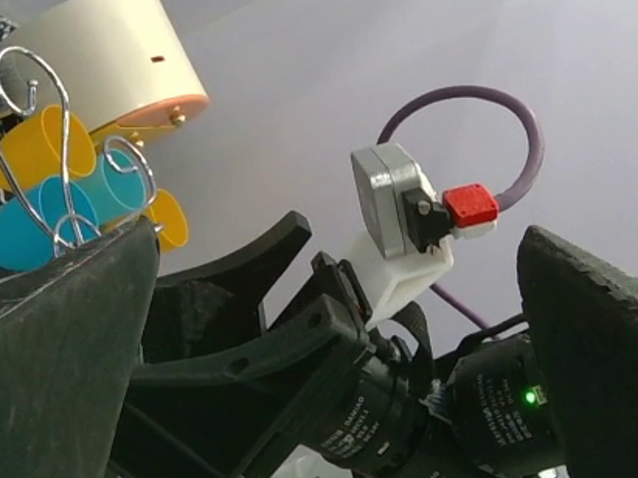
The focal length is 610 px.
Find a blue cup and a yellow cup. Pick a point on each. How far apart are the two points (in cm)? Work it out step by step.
Blue cup: pixel (115, 191), depth: about 75.9 cm
Yellow cup: pixel (163, 213), depth: about 80.6 cm
Gap in the image plane: about 5.6 cm
Depth gap = 80.6 - 75.9 = 4.7 cm
Total distance = sqrt(gap in the image plane^2 + depth gap^2) = sqrt(5.6^2 + 4.7^2) = 7.3 cm
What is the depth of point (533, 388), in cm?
25.3
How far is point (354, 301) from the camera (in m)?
0.25
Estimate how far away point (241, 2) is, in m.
1.13
